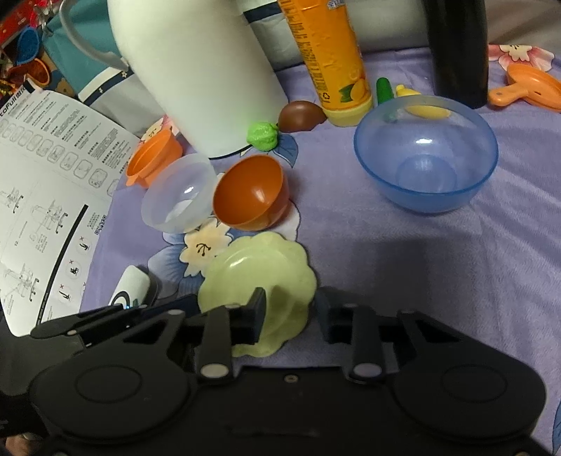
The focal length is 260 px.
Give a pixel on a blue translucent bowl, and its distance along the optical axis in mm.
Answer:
[425, 155], 192 mm

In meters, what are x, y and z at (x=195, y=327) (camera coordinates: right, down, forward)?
(-0.033, 0.033, 0.082)

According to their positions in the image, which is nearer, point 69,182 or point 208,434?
point 208,434

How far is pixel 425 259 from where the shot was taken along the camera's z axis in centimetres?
15.4

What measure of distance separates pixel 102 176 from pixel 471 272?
0.587 meters

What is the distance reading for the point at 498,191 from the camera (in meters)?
0.150

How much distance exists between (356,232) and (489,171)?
10.4cm

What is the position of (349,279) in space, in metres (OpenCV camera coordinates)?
(0.039, 0.033, 0.168)

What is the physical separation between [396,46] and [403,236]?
0.277m

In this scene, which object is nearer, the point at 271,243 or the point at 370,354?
the point at 370,354

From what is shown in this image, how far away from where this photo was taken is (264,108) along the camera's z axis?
0.272 metres

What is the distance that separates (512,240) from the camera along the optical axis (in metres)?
0.130

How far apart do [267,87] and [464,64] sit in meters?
0.216

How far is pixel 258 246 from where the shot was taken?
180 millimetres

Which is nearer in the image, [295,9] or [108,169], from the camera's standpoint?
[295,9]

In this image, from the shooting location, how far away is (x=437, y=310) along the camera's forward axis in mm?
135

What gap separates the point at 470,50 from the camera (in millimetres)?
150

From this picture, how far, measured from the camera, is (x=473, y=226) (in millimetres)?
148
